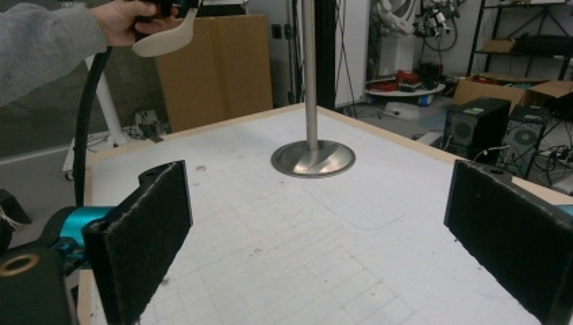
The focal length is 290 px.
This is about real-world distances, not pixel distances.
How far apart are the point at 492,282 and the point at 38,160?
3.24m

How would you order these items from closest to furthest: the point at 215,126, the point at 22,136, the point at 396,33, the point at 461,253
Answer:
the point at 461,253 → the point at 215,126 → the point at 22,136 → the point at 396,33

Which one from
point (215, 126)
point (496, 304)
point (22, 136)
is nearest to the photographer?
point (496, 304)

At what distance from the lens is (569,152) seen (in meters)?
1.70

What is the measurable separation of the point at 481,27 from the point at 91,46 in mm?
3711

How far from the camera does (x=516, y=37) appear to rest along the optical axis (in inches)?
112.70

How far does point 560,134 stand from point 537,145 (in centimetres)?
98.7

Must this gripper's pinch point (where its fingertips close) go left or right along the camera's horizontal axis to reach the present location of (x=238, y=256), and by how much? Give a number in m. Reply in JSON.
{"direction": "left", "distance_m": 0.060}

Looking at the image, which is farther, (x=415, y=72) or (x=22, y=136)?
(x=415, y=72)

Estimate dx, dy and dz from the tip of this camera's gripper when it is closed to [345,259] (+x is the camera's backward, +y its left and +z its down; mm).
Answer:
(-191, -52, 94)

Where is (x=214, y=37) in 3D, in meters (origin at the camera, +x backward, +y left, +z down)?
(-1.935, 0.476, -0.823)

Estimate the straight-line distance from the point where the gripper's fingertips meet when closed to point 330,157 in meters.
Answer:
0.39

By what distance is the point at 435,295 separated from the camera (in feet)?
0.85

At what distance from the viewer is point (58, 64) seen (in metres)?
0.44

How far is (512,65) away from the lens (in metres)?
2.90

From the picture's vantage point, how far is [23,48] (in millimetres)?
402

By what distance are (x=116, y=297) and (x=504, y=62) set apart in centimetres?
380.7

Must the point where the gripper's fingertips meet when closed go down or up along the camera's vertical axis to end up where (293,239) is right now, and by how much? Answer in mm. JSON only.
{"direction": "down", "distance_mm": 81}

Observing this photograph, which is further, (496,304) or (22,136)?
(22,136)

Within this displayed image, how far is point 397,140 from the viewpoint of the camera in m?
0.57

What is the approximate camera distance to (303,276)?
0.940ft

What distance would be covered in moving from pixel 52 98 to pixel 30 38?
270.0cm

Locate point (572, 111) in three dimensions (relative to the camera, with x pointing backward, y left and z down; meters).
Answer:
(-2.142, -2.096, -0.368)

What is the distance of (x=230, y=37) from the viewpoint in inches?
77.85

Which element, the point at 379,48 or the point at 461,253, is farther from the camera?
the point at 379,48

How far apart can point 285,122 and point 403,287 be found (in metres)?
0.49

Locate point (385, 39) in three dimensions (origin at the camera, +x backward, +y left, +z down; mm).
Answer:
(-3263, -1110, -1360)
